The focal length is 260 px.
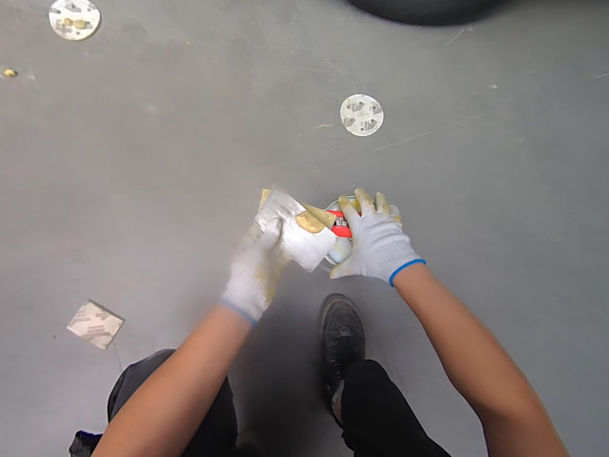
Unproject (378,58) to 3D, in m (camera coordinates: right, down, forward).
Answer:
(0.215, -0.491, 0.750)

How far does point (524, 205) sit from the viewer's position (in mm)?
1024

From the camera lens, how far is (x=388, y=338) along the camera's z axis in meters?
0.67

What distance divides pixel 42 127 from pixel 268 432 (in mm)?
958

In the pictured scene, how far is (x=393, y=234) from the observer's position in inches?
17.78

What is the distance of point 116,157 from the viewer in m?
0.68

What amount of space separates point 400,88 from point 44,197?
3.235 ft

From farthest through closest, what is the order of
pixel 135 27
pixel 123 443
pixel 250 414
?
pixel 135 27 → pixel 250 414 → pixel 123 443

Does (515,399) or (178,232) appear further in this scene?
(178,232)

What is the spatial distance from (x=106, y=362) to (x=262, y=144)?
667 mm

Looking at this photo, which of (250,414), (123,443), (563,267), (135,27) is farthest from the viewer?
(563,267)

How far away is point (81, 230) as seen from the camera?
0.66 meters

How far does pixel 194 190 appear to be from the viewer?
0.69m

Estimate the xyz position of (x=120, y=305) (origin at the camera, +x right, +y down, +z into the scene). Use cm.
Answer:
(-44.9, 18.7, 63.3)

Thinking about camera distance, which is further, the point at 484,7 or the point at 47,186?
the point at 484,7

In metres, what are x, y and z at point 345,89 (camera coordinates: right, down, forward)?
(0.117, -0.393, 0.735)

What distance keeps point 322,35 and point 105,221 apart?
0.77 m

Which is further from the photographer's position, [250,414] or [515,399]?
[250,414]

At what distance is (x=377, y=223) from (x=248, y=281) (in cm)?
24.4

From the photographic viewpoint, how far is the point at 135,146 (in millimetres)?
687

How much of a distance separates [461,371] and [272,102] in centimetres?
71.9

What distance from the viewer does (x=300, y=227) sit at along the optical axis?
1.401ft

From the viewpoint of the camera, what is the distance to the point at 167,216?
26.59 inches
